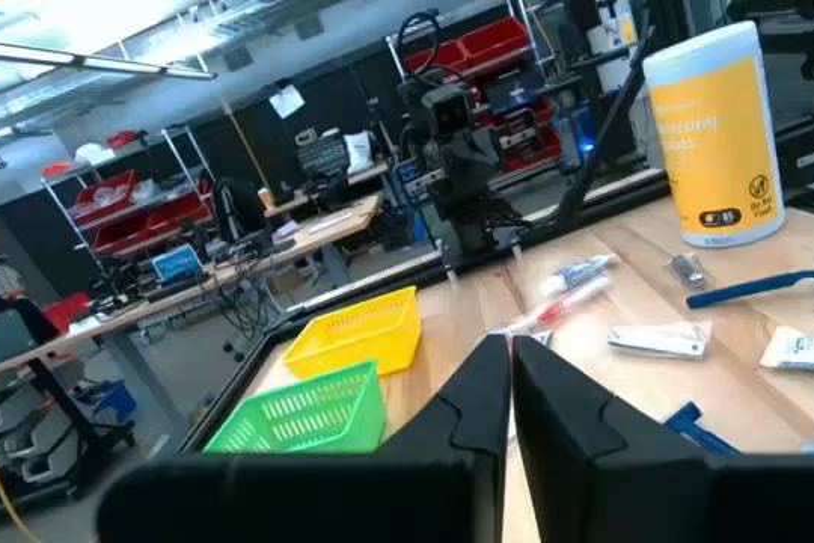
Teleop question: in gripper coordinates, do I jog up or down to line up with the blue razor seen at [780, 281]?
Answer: In the tool frame, the vertical direction toward the blue razor seen at [780, 281] is down.
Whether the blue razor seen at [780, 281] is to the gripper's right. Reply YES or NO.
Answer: YES
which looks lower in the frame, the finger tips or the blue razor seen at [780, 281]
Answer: In the frame, the finger tips appear lower than the blue razor seen at [780, 281].
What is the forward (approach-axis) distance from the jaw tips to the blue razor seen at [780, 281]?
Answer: The blue razor seen at [780, 281] is 11.2 in ahead.
